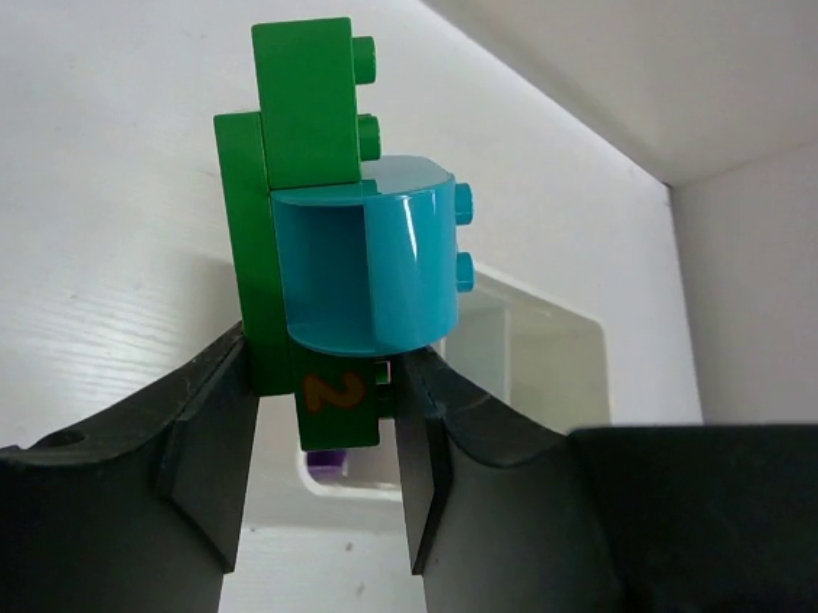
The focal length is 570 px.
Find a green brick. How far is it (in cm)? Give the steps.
Location: (240, 141)
Endpoints: (236, 114), (274, 394)
Apparent size = √((274 - 236)² + (394 - 114)²) = 283 px
Actual size ≈ 6.2 cm
Depth = focal length · actual size / apparent size = 570 · 6.2 / 283 = 12.5 cm
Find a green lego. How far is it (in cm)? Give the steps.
Location: (314, 65)
Endpoints: (311, 20), (327, 183)
Apparent size = √((327 - 311)² + (183 - 20)²) = 164 px
Actual size ≈ 3.1 cm
Depth = focal length · actual size / apparent size = 570 · 3.1 / 164 = 10.8 cm
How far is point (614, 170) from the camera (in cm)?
73.8
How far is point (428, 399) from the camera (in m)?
0.094
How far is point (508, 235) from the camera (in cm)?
54.8
